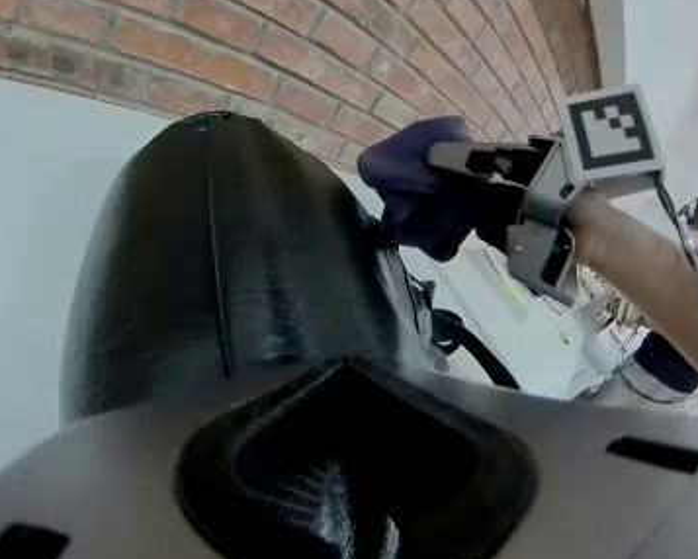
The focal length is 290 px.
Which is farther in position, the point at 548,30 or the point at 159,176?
the point at 548,30

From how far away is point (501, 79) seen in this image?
1.841 feet

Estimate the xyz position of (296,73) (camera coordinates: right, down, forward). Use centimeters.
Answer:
(-8.1, -31.1, 37.3)

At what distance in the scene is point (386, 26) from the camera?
1.179 ft

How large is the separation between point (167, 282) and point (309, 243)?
0.229 feet

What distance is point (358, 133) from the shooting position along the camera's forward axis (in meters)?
0.531

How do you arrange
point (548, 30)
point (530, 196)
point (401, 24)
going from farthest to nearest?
point (548, 30)
point (401, 24)
point (530, 196)

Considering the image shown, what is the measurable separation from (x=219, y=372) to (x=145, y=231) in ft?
0.258

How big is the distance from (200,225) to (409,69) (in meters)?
0.514

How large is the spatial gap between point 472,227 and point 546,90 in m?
0.791

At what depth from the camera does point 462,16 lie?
387mm

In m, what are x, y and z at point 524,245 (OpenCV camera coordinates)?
(0.137, -0.022, 0.210)

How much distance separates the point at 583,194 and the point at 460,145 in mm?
110

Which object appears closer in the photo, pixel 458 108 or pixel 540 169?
pixel 540 169

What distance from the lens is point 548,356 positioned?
60.3 centimetres

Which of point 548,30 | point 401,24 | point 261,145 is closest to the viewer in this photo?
point 261,145

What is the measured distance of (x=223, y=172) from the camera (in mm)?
142

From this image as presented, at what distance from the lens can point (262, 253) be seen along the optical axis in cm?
13.2

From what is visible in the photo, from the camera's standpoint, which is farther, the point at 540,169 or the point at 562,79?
the point at 562,79

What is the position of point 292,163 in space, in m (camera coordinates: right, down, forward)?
(-0.036, -0.072, 0.171)

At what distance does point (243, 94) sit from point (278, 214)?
349mm

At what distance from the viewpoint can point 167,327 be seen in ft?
0.380

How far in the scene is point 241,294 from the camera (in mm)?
124
